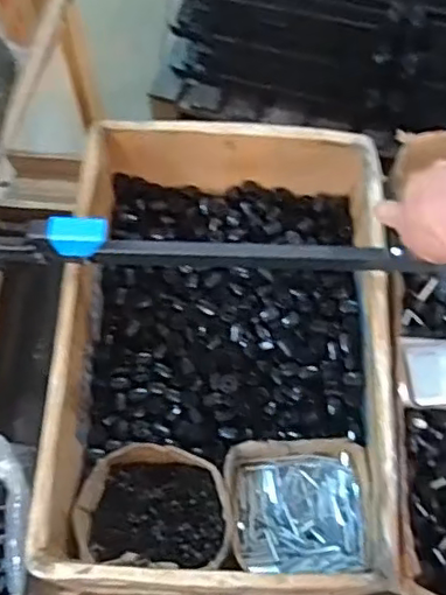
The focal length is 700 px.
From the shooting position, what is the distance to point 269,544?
0.759 m

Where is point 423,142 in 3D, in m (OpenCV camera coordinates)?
(0.254, -0.196, 0.880)

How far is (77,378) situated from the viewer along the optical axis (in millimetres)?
784

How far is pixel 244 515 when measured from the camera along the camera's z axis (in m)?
0.777

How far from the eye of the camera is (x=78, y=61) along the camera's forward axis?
1416 mm

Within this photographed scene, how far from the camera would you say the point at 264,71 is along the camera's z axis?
1.743 metres

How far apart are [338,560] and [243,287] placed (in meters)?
0.352

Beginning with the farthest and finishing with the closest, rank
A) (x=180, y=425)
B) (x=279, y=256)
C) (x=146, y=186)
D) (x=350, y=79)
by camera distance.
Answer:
(x=350, y=79), (x=146, y=186), (x=180, y=425), (x=279, y=256)

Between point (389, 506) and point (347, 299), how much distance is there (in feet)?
0.947

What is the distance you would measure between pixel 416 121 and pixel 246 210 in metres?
0.835

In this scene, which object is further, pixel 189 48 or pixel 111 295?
pixel 189 48

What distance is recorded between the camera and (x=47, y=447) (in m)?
0.689

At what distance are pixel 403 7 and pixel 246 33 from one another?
40.3 centimetres

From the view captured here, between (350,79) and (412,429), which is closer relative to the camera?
(412,429)

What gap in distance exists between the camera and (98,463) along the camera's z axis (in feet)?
2.563

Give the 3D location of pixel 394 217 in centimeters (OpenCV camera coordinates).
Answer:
(16.2, -7.5, 65.6)

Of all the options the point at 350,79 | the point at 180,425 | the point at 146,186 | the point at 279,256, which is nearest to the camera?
the point at 279,256

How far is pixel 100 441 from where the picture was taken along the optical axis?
2.708ft

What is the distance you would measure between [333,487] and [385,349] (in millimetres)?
183

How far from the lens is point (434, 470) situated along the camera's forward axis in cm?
80.7

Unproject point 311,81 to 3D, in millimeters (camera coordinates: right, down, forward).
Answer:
(215, -525, 1705)

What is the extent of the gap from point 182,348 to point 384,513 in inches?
13.07

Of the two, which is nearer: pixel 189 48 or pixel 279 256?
pixel 279 256
